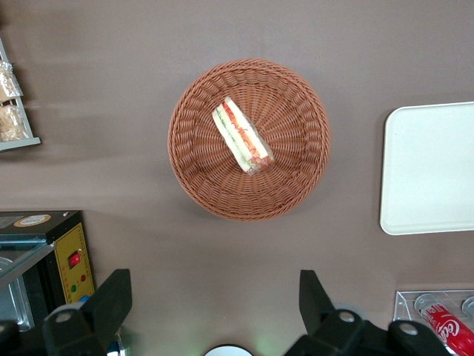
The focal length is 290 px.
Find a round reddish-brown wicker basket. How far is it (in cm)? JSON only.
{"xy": [195, 111], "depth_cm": 53.7}
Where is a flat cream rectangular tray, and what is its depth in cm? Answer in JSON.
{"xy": [429, 167], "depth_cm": 57.9}
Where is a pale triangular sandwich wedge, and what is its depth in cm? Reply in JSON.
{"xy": [242, 138], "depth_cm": 47.0}
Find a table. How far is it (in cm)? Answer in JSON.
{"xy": [111, 222], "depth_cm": 62.7}
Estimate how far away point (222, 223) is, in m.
0.62
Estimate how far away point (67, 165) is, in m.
0.59
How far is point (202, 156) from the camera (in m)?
0.57
